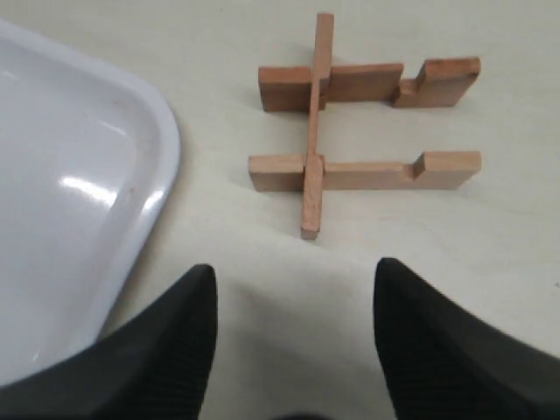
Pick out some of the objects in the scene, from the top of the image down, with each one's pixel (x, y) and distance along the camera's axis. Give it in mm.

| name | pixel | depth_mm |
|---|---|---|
| wooden rack | [442, 82] | 149 |
| white plastic tray | [89, 150] | 168 |

